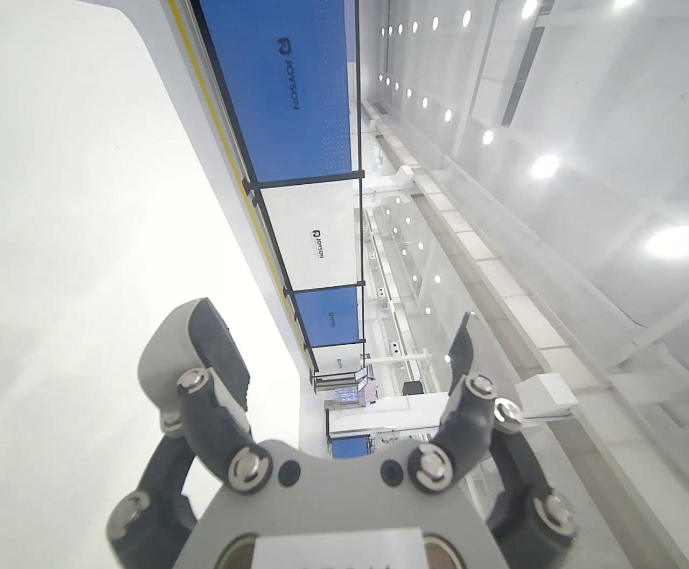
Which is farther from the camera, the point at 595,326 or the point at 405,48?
the point at 405,48

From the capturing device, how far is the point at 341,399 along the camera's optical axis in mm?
4527

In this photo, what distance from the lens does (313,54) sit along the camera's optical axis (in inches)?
61.91

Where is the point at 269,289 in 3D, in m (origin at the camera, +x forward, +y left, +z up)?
(2.581, 0.736, 0.114)

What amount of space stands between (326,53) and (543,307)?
411.7 cm

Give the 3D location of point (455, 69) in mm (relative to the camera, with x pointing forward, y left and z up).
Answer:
(4786, -2337, 4635)

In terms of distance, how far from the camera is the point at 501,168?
4199 mm

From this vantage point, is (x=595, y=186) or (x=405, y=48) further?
(x=405, y=48)

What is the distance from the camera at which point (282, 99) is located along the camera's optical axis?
5.696ft

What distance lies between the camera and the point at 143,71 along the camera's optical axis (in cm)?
27.5

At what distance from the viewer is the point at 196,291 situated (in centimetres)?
35.3

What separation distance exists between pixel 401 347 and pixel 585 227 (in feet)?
12.514

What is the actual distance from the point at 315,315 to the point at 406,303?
3.430 meters

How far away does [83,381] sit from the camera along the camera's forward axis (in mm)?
189

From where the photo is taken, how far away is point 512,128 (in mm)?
3884

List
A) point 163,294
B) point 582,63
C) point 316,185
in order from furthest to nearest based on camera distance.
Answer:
point 582,63 > point 316,185 > point 163,294

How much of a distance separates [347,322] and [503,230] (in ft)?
10.585

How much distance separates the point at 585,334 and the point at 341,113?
3.920 metres

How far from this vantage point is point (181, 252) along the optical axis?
32.6 centimetres

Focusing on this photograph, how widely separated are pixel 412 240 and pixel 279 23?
517.0 cm

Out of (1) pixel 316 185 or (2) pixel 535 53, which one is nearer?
(1) pixel 316 185

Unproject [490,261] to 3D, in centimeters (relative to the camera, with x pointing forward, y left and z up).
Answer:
(426.3, -265.5, 67.6)

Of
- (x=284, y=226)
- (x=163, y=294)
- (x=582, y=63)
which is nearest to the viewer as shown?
(x=163, y=294)
